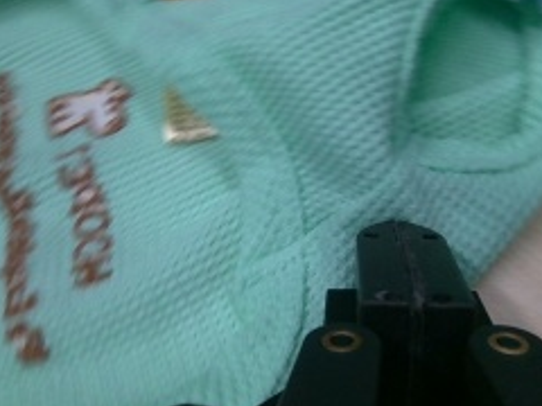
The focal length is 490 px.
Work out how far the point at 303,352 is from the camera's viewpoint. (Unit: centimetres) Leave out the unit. 6.5
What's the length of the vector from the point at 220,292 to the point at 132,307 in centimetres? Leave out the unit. 1.7
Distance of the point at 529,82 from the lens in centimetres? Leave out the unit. 11.1
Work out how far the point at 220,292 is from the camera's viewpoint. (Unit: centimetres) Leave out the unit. 9.8
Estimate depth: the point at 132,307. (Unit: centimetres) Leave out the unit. 9.9
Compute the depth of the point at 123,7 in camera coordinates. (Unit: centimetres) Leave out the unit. 14.9
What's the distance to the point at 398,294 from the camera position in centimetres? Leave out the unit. 7.2
